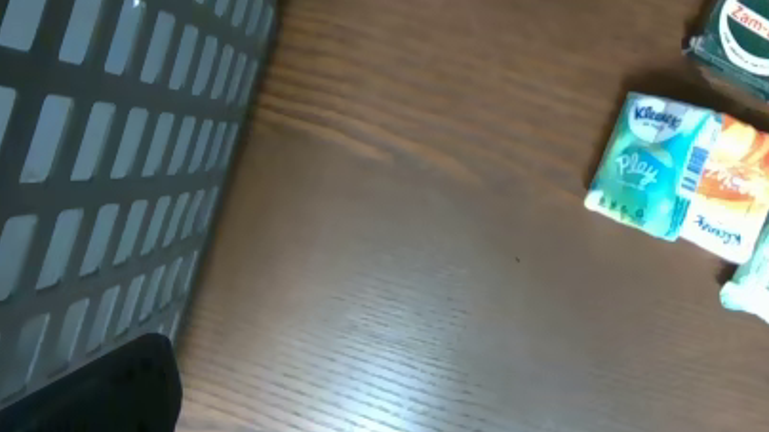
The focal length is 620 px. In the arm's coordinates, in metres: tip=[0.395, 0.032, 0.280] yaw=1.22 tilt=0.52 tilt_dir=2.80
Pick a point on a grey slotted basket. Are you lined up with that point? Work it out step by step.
Grey slotted basket: at (37, 212)
Going straight down, the gripper lands at: (469, 238)
Gap right in the image ≈ -0.133 m
Gap up in the image ≈ 0.020 m
Image right, in the arm's axes = (cos(yaw), sin(yaw)) = (cos(1.22), sin(1.22)) = (0.344, 0.939)
Image up, in the arm's axes = (-sin(yaw), cos(yaw)) = (-0.939, 0.344)
Move = gap right × image right + gap up × image up = -0.133 × (0.344, 0.939) + 0.020 × (-0.939, 0.344) = (-0.065, -0.118) m
New position = tip + move = (0.395, 0.032) + (-0.065, -0.118) = (0.330, -0.086) m
Distance to move = √((-0.065)² + (-0.118)²) = 0.135 m
Lined up (within 0.02 m)? 0.135 ≥ 0.02, so no
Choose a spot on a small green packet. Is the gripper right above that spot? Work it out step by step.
Small green packet: at (768, 18)
Going straight down, the gripper lands at: (469, 238)
Gap right in the image ≈ 0.171 m
Gap up in the image ≈ 0.131 m
Image right, in the arm's axes = (cos(yaw), sin(yaw)) = (cos(1.22), sin(1.22)) = (0.344, 0.939)
Image up, in the arm's axes = (-sin(yaw), cos(yaw)) = (-0.939, 0.344)
Move = gap right × image right + gap up × image up = 0.171 × (0.344, 0.939) + 0.131 × (-0.939, 0.344) = (-0.064, 0.206) m
New position = tip + move = (0.395, 0.032) + (-0.064, 0.206) = (0.331, 0.238) m
Distance to move = √((-0.064)² + 0.206²) = 0.216 m
Lined up (within 0.02 m)? 0.216 ≥ 0.02, so no
